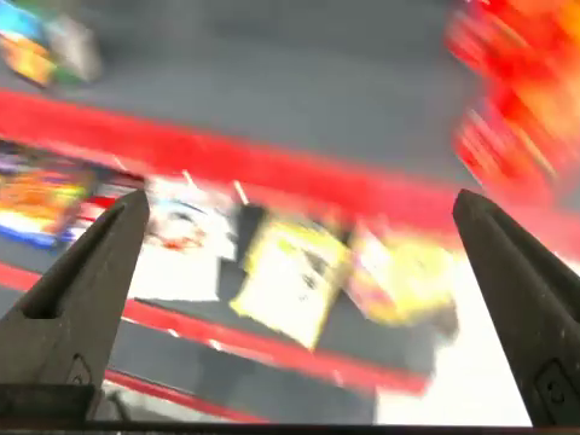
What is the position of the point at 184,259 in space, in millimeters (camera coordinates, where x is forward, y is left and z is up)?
(662, 177, -71)

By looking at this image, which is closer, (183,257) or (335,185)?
(335,185)

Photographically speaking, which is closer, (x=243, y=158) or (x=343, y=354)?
(x=243, y=158)

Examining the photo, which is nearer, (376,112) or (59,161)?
(376,112)

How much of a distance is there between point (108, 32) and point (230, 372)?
2.755 feet

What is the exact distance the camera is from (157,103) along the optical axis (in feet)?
0.990

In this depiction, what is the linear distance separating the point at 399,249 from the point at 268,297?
0.222 m

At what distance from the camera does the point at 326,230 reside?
738 millimetres

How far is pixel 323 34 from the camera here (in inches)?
15.58

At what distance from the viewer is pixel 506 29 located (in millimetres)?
346

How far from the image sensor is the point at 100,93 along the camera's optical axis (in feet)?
0.995

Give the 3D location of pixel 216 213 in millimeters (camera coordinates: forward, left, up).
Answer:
(707, 129, 7)

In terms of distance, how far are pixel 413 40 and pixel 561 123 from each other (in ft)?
0.659

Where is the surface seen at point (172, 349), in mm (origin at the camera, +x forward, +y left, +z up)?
(1004, 300, -339)

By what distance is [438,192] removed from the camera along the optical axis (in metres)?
0.281

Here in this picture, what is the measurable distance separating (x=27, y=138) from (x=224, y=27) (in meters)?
0.207

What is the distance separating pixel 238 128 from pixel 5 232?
60.5 centimetres

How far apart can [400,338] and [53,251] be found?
609mm

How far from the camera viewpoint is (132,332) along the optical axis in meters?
0.998

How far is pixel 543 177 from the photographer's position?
27.8cm

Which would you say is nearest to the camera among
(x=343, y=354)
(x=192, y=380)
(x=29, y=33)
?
(x=29, y=33)

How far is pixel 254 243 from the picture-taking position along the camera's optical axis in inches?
28.39

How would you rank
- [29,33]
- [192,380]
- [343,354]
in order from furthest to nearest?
[192,380], [343,354], [29,33]
